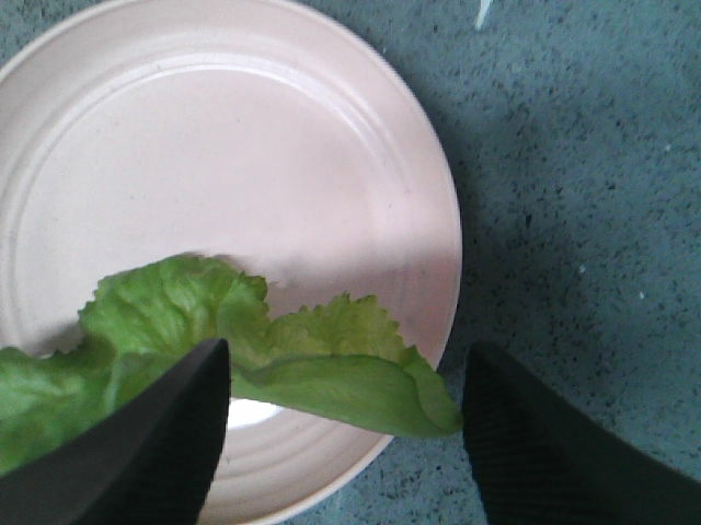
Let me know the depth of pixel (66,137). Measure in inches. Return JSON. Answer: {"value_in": 9}
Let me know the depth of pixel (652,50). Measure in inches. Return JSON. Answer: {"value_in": 9}
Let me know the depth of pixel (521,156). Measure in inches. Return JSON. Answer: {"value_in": 9}
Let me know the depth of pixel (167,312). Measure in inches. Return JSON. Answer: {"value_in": 8}
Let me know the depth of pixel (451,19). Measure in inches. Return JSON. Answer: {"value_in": 9}
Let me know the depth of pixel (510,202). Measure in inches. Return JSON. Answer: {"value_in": 9}
